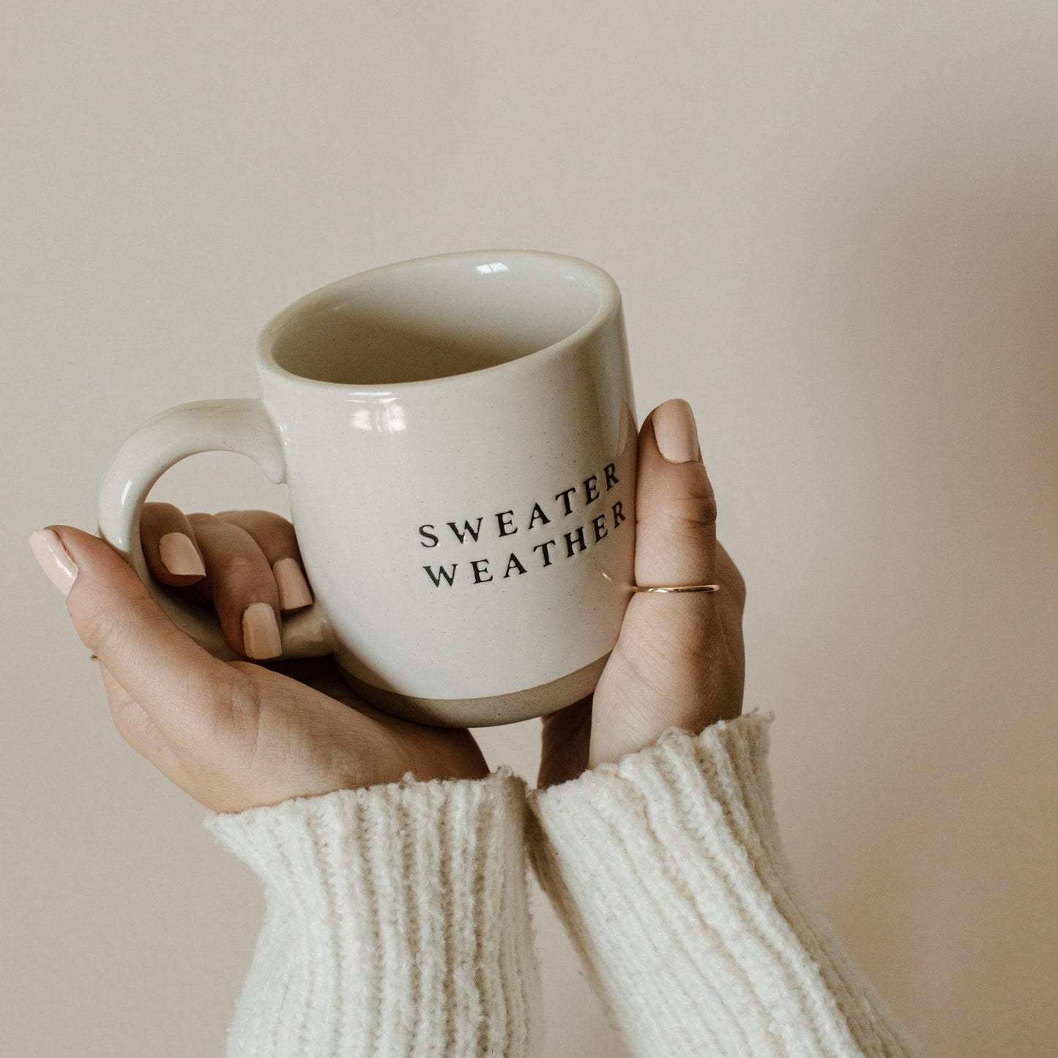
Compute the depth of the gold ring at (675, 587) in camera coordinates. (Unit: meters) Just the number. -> 0.415
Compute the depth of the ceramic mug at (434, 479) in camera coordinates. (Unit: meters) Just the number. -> 0.369
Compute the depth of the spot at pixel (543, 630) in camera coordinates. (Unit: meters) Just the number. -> 0.392
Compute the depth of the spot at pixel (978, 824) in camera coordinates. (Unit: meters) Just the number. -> 0.548
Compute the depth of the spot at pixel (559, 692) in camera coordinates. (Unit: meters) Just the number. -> 0.406
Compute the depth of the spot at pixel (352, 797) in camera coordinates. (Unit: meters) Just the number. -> 0.399
